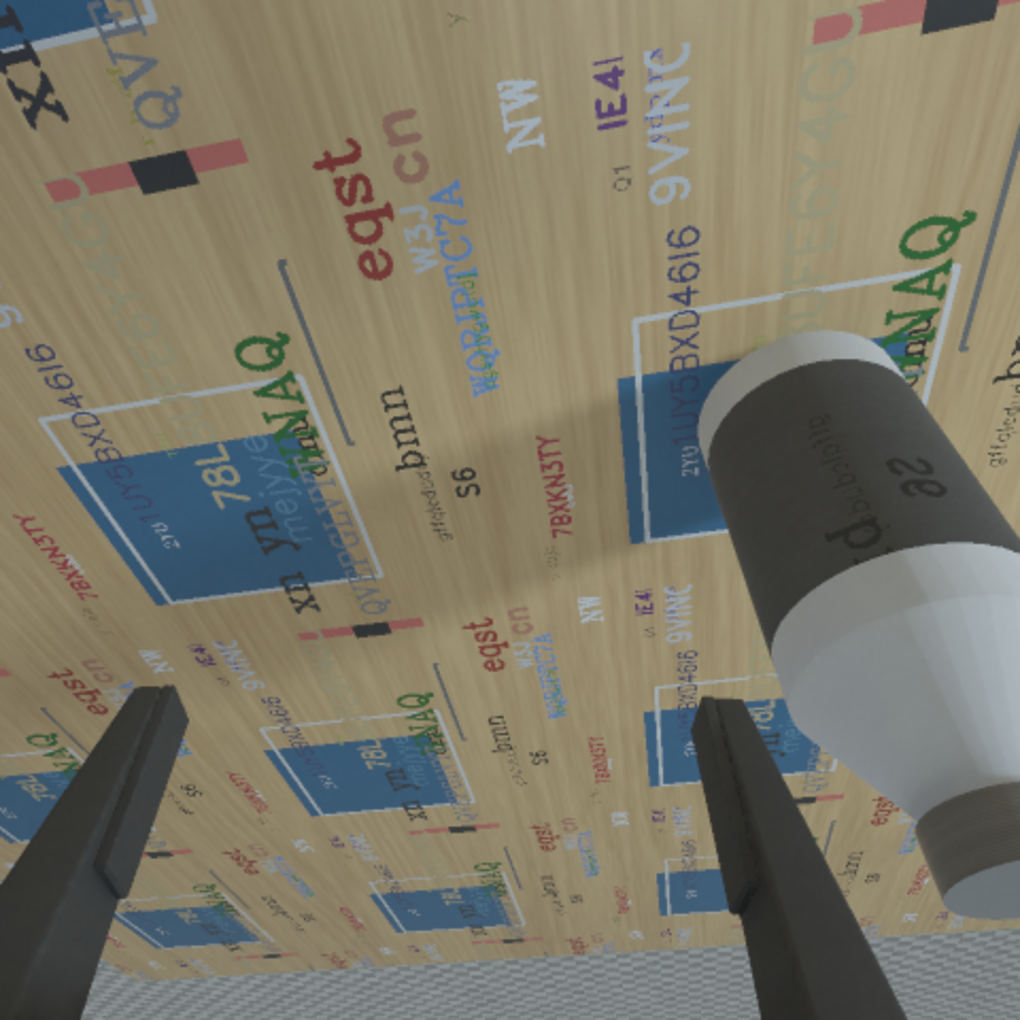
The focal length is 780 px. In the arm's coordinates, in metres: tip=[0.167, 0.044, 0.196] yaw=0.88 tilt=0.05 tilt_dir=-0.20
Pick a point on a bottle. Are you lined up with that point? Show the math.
Bottle: pixel (908, 621)
Going straight down, the gripper lands at: (454, 291)
Offset right in the picture ≈ 0.091 m
Offset up in the picture ≈ -0.018 m
Picture right, in the arm's axes = (cos(yaw), sin(yaw)) = (cos(0.88), sin(0.88)) = (0.637, 0.771)
Picture up, in the arm's axes = (-sin(yaw), cos(yaw)) = (-0.771, 0.637)
Move = offset right · picture right + offset up · picture up = 0.091 · (0.637, 0.771) + (-0.018) · (-0.771, 0.637) = (0.072, 0.059) m
New position = tip + move = (0.167, 0.044) + (0.072, 0.059) = (0.239, 0.103) m
Length of the move = √(0.072² + 0.059²) = 0.093 m
Lined up (within 0.02 m)? 0.093 ≥ 0.02, so no
